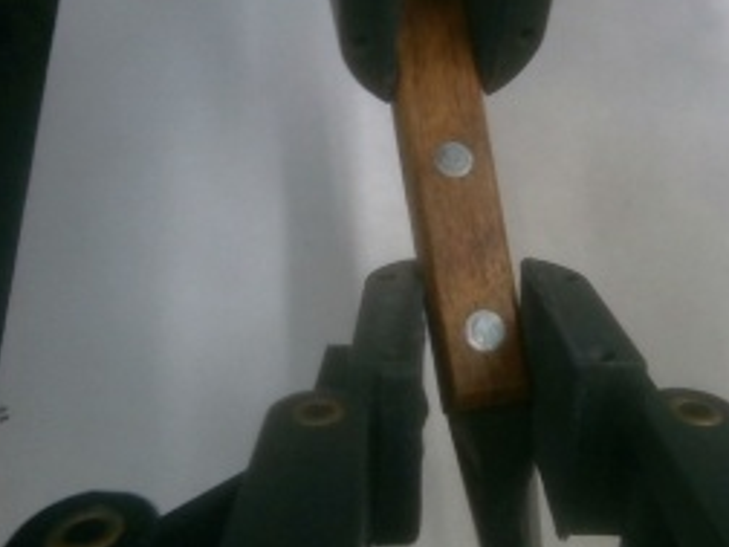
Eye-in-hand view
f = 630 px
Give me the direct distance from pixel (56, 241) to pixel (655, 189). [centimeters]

14.7 cm.

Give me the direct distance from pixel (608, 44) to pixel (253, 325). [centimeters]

13.2 cm.

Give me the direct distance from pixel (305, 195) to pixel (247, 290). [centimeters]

2.7 cm.

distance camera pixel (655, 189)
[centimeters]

16.5 cm.

